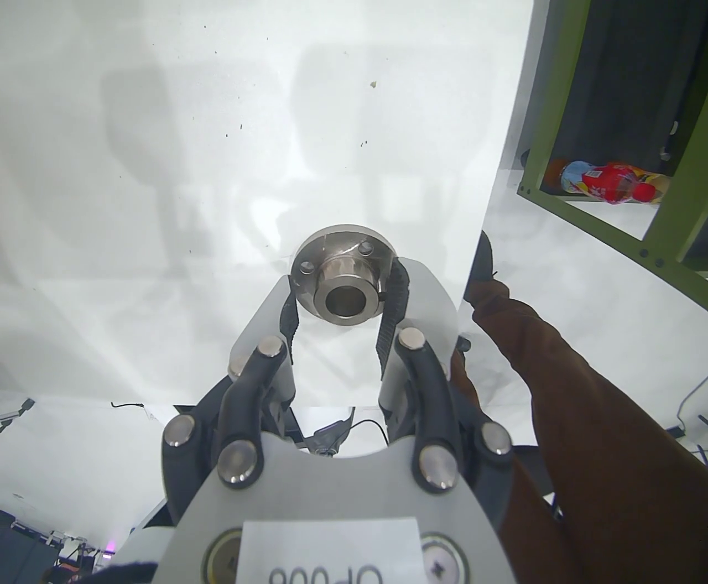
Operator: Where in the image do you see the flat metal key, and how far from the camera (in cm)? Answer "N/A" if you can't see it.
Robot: N/A
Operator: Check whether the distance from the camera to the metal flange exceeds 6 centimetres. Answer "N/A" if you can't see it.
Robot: Yes.
